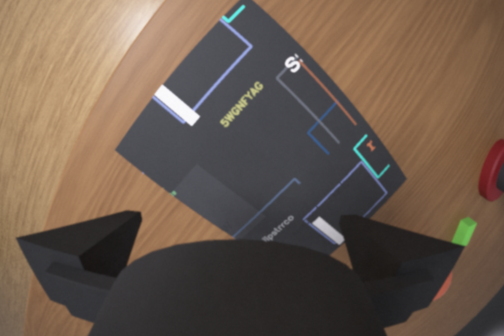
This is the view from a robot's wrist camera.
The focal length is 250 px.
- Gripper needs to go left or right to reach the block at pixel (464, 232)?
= right
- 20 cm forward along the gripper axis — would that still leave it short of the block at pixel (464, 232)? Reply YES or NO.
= NO
